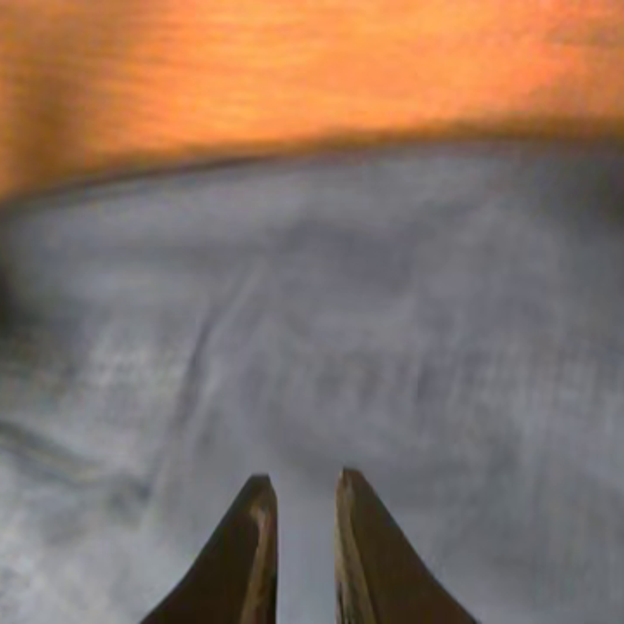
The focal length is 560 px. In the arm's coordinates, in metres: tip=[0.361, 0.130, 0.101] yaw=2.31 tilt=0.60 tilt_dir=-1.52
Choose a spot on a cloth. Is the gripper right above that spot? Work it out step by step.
Cloth: pixel (481, 312)
Going straight down, the gripper lands at: (456, 391)
Gap right in the image ≈ 0.008 m
Gap up in the image ≈ 0.028 m
Image right, in the arm's axes = (cos(yaw), sin(yaw)) = (cos(2.31), sin(2.31)) = (-0.674, 0.739)
Image up, in the arm's axes = (-sin(yaw), cos(yaw)) = (-0.739, -0.674)
Move = gap right × image right + gap up × image up = 0.008 × (-0.674, 0.739) + 0.028 × (-0.739, -0.674) = (-0.026, -0.013) m
Goal = tip + move = (0.361, 0.130) + (-0.026, -0.013) = (0.335, 0.117) m
Distance to move = √((-0.026)² + (-0.013)²) = 0.029 m
Lined up (within 0.02 m)? 0.029 ≥ 0.02, so no
